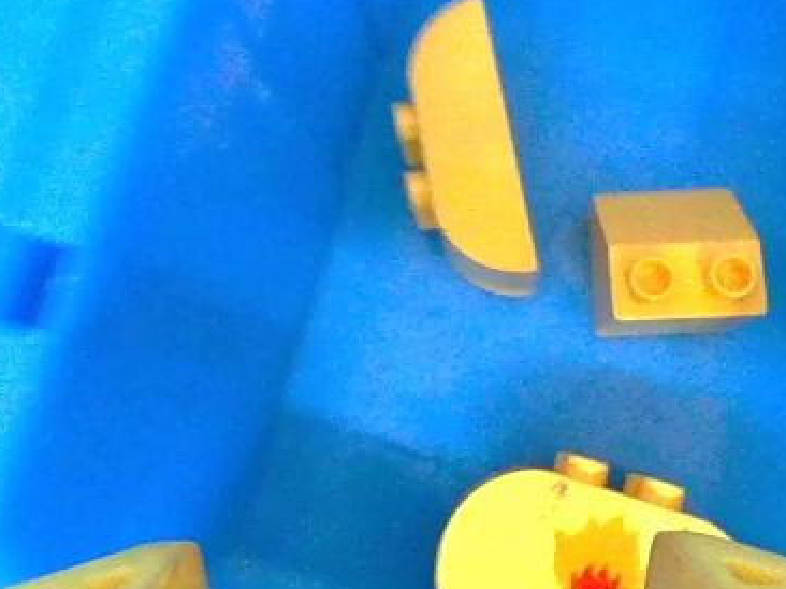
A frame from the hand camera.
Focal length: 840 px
As the camera sees it, how much left or right, up or down, and forward or back does the rounded orange-yellow brick located at (578, 583) need to travel to get to the curved brick located at (473, 175)? Left: 1.9 centimetres; up: 8.0 centimetres; forward: 2.3 centimetres
Toward the rounded orange-yellow brick located at (578, 583), does the small two-stud brick located at (677, 261) need to move up or down in the image? Down
If the robot picked up the small two-stud brick located at (677, 261), which horizontal direction would it need to carry it to reach the curved brick located at (473, 175)? Left
After the gripper moves 20 centimetres in its pointing direction, are the fingertips short of the point level with the small two-stud brick located at (677, 261)? Answer yes or no. No
